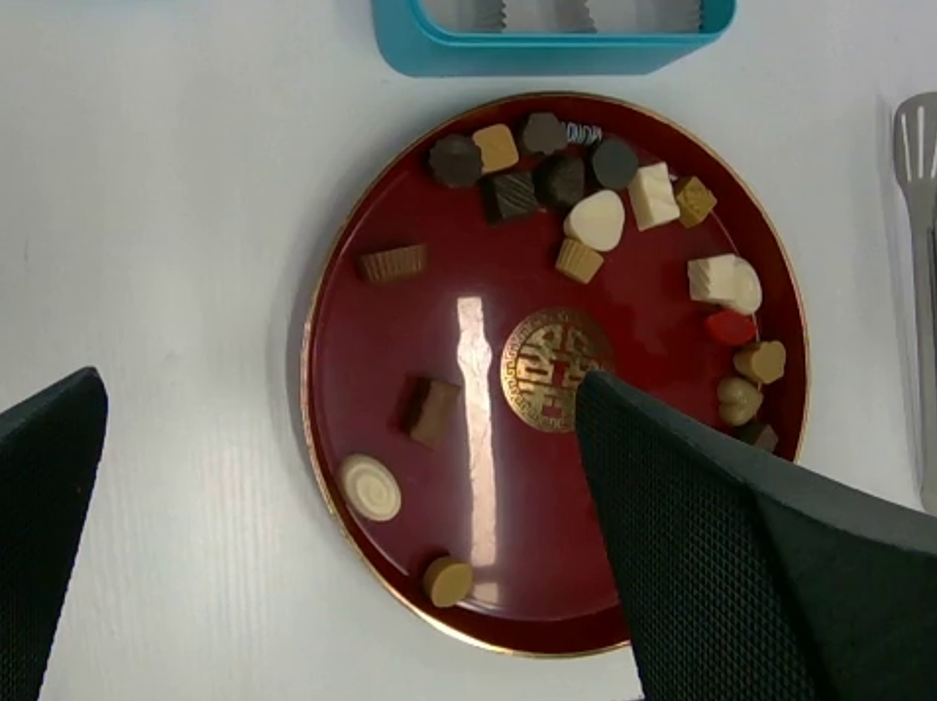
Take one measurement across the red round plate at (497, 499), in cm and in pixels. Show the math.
Actual size ≈ 29.5 cm
Edge pixels: (364, 559), (725, 165)
Apparent size = √((725 − 364)² + (559 − 165)²) = 534 px
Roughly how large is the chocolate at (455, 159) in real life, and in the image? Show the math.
Actual size ≈ 2.8 cm
Edge pixels: (455, 134), (455, 187)
Apparent size = 187 − 134 = 53 px
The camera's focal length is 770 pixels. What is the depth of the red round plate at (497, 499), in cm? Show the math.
Distance = focal length × actual size / apparent size = 770 × 29.5 / 534 = 42.5 cm
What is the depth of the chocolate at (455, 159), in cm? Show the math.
Distance = focal length × actual size / apparent size = 770 × 2.8 / 53 = 40.7 cm
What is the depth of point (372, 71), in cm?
41.2
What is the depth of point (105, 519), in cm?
37.0
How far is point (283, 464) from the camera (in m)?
0.39
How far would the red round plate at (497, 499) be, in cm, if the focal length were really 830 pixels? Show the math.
Distance = focal length × actual size / apparent size = 830 × 29.5 / 534 = 45.9 cm
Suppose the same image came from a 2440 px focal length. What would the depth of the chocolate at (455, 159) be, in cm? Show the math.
Distance = focal length × actual size / apparent size = 2440 × 2.8 / 53 = 128.9 cm
